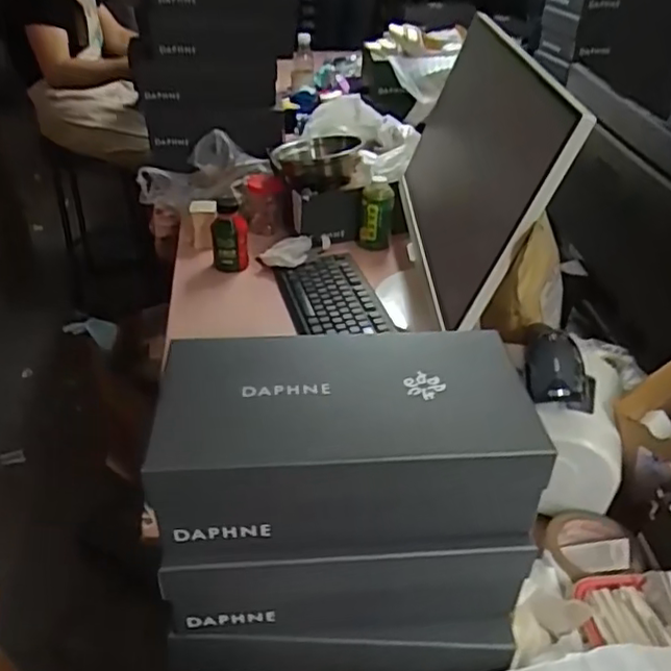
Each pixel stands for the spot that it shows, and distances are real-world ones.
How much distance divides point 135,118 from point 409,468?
1.423m

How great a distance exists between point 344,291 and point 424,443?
668 mm

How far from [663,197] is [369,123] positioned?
0.687 metres

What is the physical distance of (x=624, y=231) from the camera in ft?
3.621

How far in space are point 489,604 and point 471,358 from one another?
21.4cm

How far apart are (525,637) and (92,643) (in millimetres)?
1028

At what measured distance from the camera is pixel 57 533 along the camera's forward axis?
143.6 cm

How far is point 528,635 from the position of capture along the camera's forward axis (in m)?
0.624

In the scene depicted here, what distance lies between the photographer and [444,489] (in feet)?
1.605

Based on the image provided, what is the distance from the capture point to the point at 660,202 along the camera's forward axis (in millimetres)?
1054

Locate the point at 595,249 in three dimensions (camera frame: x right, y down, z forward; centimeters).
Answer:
(44.8, -14.8, 113.6)

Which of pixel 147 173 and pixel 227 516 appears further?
pixel 147 173

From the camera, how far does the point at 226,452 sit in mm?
511

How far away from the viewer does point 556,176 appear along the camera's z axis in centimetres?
74.1

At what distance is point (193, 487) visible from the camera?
472mm

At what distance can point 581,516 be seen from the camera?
0.747m

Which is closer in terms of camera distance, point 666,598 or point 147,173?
point 666,598

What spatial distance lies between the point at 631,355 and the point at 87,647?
1.165 metres

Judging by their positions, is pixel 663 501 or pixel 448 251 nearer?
pixel 663 501

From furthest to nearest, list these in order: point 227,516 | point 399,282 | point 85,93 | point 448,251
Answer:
point 85,93 → point 448,251 → point 399,282 → point 227,516

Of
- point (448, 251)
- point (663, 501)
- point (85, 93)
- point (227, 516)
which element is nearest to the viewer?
point (227, 516)

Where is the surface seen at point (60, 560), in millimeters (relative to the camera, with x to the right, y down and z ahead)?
(-584, 478, 1401)

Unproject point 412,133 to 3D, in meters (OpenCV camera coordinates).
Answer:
(0.157, -0.413, 1.351)
